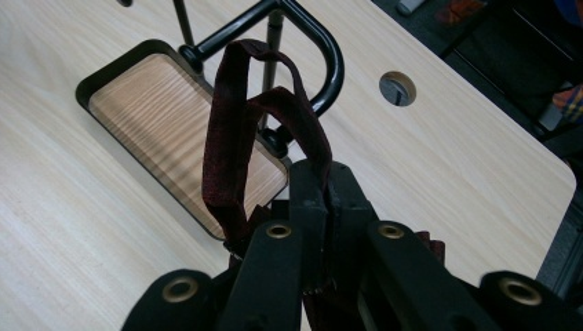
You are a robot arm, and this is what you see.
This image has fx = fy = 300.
Input: Tell me how much more distant the spot at (195,254) is than the dark red strap at (229,145). Answer in centimetres. Answer in JSON.
Output: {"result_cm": 16.3}
